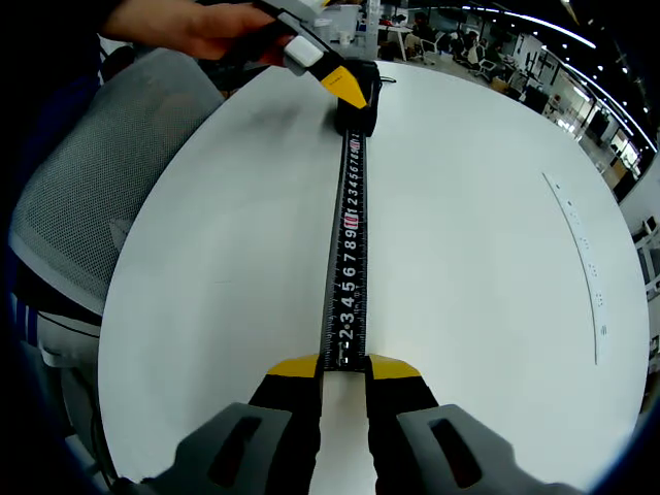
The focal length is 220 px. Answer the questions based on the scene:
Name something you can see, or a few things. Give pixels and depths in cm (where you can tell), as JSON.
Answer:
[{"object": "blade", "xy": [350, 226], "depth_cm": 15.5}, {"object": "grey mesh chair", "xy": [93, 175]}]

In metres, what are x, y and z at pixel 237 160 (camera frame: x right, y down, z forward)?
(-0.116, -0.106, 0.216)

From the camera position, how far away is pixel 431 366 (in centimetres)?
12.3

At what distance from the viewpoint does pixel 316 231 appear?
0.17 metres

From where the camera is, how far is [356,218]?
0.16 m

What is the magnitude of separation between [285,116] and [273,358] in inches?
11.67

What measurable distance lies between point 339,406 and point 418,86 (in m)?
0.52

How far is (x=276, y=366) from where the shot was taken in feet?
0.29

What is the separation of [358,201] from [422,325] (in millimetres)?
104

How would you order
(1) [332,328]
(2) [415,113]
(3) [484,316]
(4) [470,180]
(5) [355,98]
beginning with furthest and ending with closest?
1. (2) [415,113]
2. (4) [470,180]
3. (5) [355,98]
4. (3) [484,316]
5. (1) [332,328]

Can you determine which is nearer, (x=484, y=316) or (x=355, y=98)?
(x=484, y=316)

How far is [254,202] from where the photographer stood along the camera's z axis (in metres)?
0.18

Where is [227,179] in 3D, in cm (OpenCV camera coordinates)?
(-11.8, -7.7, 20.1)

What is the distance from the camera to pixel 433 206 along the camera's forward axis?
0.597 feet

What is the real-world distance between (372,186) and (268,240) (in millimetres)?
103

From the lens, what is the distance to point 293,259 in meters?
0.16

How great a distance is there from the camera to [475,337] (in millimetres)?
130

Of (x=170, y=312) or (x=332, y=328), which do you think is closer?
(x=332, y=328)
